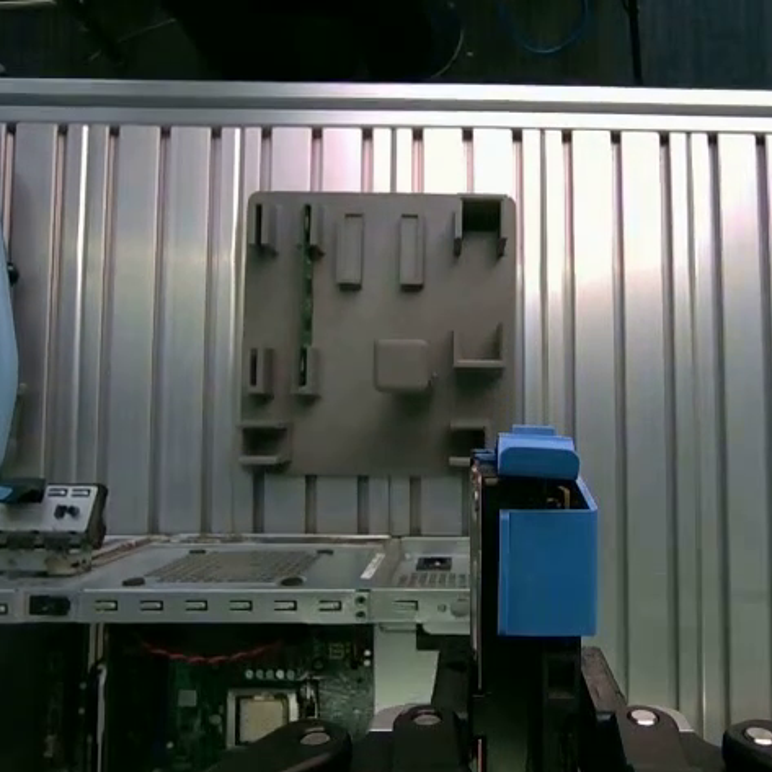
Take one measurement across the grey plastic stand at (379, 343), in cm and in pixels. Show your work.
Actual span ≈ 21.3 cm
Edges: (377, 473), (382, 194)
Span in the image = √((382 − 377)² + (473 − 194)²) = 279 px
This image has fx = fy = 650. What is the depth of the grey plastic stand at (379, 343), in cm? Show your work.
Distance = focal length × actual span ÷ span in the image = 650 × 21.3 ÷ 279 = 49.6 cm
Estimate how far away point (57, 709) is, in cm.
45.7
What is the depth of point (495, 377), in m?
0.494
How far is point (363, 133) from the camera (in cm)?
50.9
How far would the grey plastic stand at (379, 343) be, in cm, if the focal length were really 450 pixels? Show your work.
Distance = focal length × actual span ÷ span in the image = 450 × 21.3 ÷ 279 = 34.4 cm
